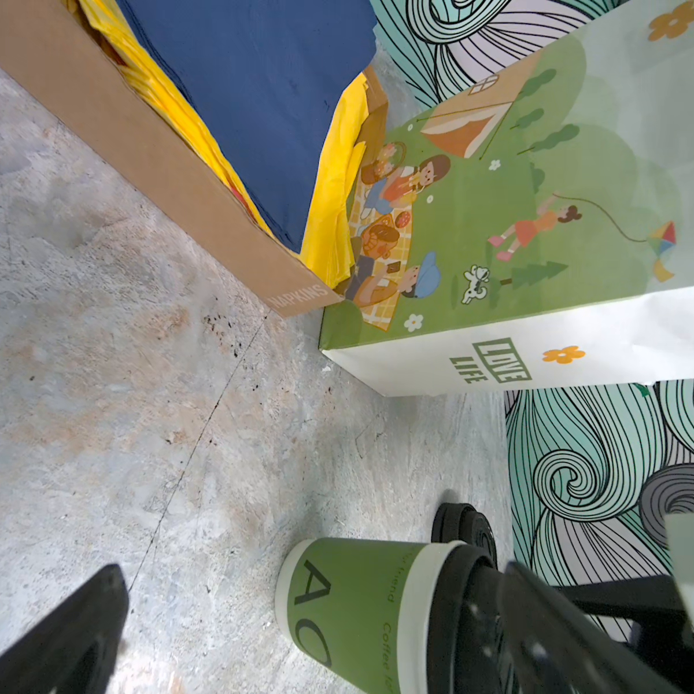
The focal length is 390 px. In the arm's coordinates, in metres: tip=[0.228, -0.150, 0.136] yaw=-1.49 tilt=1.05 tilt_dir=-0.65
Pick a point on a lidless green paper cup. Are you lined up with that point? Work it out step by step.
Lidless green paper cup: at (355, 589)
Where the gripper would land if lowered vertically: (90, 525)
Offset right in the image: about 0.118 m
Offset up in the image: about -0.039 m
Image right, in the arm's axes = (cos(yaw), sin(yaw)) = (cos(-1.49), sin(-1.49)) = (0.081, -0.997)
Image up, in the arm's axes = (-sin(yaw), cos(yaw)) = (0.997, 0.081)
Move = offset right * image right + offset up * image up = 0.118 * (0.081, -0.997) + (-0.039) * (0.997, 0.081) = (-0.029, -0.121) m
New position = tip + move = (0.228, -0.150) + (-0.029, -0.121) = (0.199, -0.271) m
Distance to move = sqrt((-0.029)^2 + (-0.121)^2) = 0.124 m
Lined up (within 0.02 m)? 0.124 >= 0.02, so no
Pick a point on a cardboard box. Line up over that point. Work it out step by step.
Cardboard box: at (28, 34)
Where the gripper would land if lowered vertically: (90, 525)
Offset right in the image: about -0.058 m
Offset up in the image: about 0.179 m
Image right, in the arm's axes = (cos(yaw), sin(yaw)) = (cos(-1.49), sin(-1.49)) = (0.081, -0.997)
Image up, in the arm's axes = (-sin(yaw), cos(yaw)) = (0.997, 0.081)
Move = offset right * image right + offset up * image up = -0.058 * (0.081, -0.997) + 0.179 * (0.997, 0.081) = (0.174, 0.072) m
New position = tip + move = (0.228, -0.150) + (0.174, 0.072) = (0.402, -0.078) m
Distance to move = sqrt(0.174^2 + 0.072^2) = 0.188 m
Lined up before moving (within 0.02 m)? 0.188 >= 0.02, so no
